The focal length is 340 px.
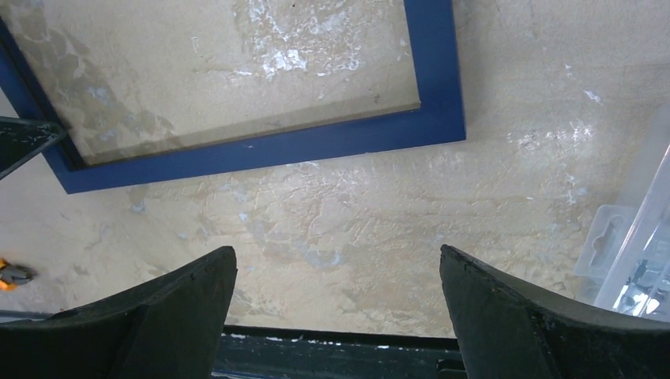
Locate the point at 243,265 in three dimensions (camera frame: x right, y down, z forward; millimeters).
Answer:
(-86, 63, 304)

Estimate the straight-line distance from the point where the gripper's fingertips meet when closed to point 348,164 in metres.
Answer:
0.091

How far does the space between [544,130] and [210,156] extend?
20.9 cm

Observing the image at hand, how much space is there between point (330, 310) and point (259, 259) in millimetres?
75

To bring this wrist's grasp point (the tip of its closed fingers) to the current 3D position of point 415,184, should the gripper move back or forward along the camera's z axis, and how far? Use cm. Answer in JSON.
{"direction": "forward", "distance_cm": 7.1}

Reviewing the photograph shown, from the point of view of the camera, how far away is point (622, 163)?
0.178 m

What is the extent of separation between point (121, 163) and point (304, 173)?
0.509 feet

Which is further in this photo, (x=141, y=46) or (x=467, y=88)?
(x=141, y=46)

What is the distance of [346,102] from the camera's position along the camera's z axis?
20.8 centimetres

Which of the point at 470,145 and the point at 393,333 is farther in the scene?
the point at 393,333

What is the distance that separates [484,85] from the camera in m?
0.181

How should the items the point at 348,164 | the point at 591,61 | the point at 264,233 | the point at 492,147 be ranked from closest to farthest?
the point at 591,61 → the point at 492,147 → the point at 348,164 → the point at 264,233

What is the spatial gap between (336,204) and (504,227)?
0.364 feet

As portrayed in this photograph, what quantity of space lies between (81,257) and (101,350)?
1.323 ft

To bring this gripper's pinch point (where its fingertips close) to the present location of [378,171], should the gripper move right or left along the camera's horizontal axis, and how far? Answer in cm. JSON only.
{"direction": "right", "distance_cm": 2.6}

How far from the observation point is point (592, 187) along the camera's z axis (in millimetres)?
188

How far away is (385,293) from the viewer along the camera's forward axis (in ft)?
0.878

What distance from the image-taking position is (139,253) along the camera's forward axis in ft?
1.127

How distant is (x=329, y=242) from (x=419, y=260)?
6.8cm

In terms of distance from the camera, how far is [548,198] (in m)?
0.198

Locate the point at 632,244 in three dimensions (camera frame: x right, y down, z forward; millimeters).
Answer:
(160, 28, 186)

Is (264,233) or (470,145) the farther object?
(264,233)

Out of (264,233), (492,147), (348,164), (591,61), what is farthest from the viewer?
(264,233)

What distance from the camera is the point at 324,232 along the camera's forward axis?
25.9cm

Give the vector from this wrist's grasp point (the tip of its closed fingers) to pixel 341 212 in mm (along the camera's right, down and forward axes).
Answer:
(2, -13, 98)

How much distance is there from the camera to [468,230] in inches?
8.74

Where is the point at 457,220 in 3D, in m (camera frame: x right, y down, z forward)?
(0.075, 0.017, 0.221)
